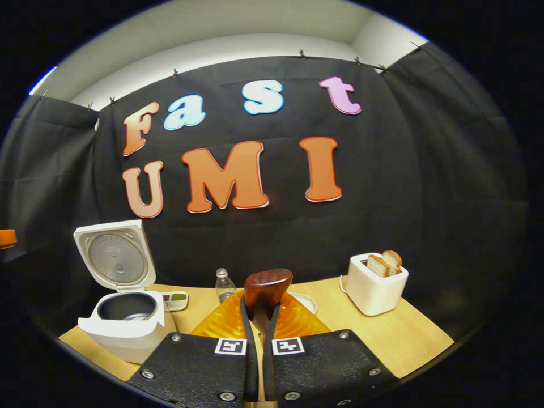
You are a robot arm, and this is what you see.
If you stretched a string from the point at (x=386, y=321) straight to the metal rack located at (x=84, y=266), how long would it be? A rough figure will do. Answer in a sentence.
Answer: I can't tell, because I don't see any metal rack.
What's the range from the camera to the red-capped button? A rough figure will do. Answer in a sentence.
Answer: No red-capped button in view, so I can't say.
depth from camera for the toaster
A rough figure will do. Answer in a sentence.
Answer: Seen from the camera, the toaster lies at a depth of 369 mm.
